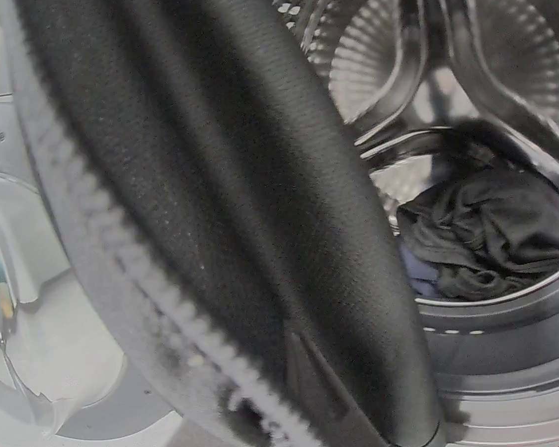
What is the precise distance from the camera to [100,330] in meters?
0.23

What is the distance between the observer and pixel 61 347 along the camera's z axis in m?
0.22

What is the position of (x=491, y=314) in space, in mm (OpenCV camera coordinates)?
(162, 75, 165)

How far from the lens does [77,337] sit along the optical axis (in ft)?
0.73

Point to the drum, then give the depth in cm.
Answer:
(488, 35), 21.2 cm

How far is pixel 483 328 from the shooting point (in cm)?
16.1

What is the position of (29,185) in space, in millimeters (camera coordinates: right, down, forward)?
(-239, -28, 183)

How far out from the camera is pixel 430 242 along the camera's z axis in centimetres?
24.9

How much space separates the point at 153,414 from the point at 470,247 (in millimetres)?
386

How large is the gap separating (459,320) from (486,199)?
0.11 metres

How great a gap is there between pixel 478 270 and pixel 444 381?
10.0 cm

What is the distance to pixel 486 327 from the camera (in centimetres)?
15.9

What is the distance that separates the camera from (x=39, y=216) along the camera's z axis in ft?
0.63

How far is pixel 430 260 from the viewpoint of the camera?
247 mm

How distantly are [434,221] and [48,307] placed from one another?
416mm
